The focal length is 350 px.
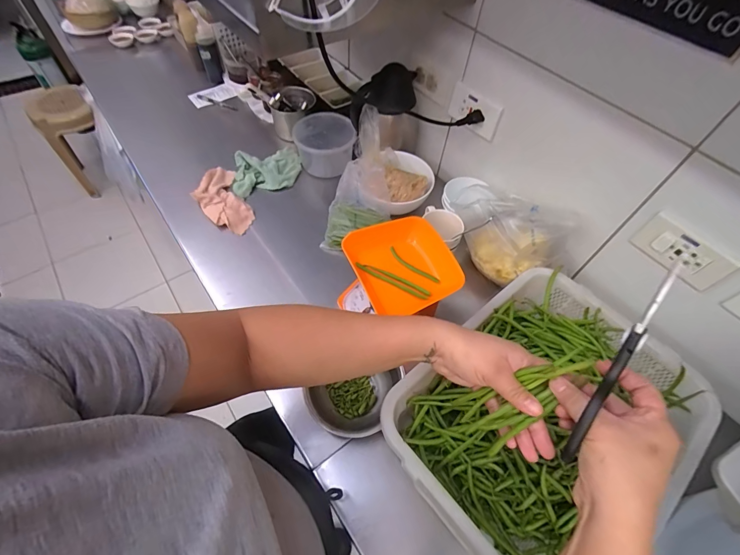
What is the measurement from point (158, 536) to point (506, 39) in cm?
79.5

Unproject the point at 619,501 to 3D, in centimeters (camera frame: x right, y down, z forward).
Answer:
(18.2, 16.3, 25.6)

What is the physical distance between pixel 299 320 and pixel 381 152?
0.580m

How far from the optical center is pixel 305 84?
36.11 inches

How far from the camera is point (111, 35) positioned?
47.69 inches

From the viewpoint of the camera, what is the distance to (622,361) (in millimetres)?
297

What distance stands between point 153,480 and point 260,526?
79mm

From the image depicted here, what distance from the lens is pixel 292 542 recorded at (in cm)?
31.0

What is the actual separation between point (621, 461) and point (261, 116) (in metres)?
1.071

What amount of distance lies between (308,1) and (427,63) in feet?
1.208

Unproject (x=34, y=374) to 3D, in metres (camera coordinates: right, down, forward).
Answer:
(-0.164, 0.048, 0.173)

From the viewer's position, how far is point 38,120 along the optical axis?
5.465ft

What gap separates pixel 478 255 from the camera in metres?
0.675

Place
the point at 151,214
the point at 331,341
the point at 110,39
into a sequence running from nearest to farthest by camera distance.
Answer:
the point at 331,341 → the point at 110,39 → the point at 151,214

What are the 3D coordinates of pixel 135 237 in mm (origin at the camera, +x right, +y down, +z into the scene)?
(-1157, -197, 1737)

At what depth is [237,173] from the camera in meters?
0.833

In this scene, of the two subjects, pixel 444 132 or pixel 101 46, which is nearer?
pixel 444 132

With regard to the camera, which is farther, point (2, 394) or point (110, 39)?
point (110, 39)

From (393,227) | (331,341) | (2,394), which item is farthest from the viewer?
(393,227)

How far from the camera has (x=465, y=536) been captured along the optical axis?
391mm

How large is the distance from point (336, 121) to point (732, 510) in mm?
892

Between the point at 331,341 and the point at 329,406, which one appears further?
the point at 329,406

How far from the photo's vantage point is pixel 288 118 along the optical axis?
0.876 metres
